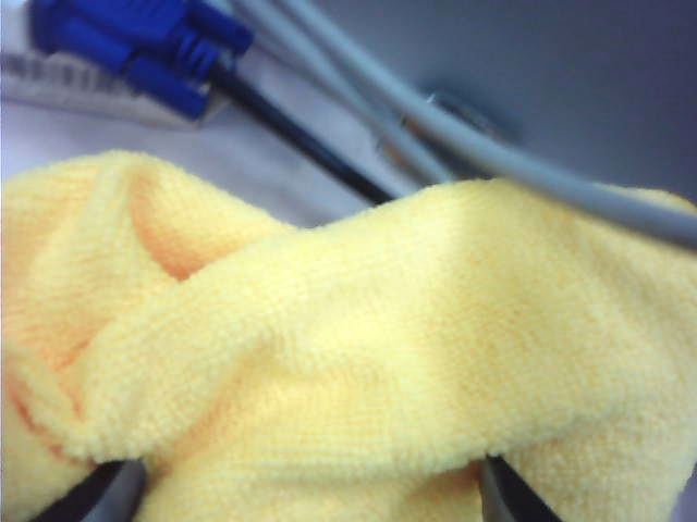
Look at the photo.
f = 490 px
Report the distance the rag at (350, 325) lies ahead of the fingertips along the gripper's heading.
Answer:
Estimated 0.015 m.
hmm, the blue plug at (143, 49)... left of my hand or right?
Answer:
From what I can see, left.
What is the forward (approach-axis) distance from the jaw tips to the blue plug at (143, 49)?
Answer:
Approximately 0.057 m.
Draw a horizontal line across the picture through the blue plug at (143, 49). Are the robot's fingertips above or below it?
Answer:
The robot's fingertips appear below the blue plug at (143, 49) in the picture.
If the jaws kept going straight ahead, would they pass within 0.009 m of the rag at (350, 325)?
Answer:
No.
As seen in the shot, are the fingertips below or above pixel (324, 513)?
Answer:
The fingertips appear above pixel (324, 513) in the shot.
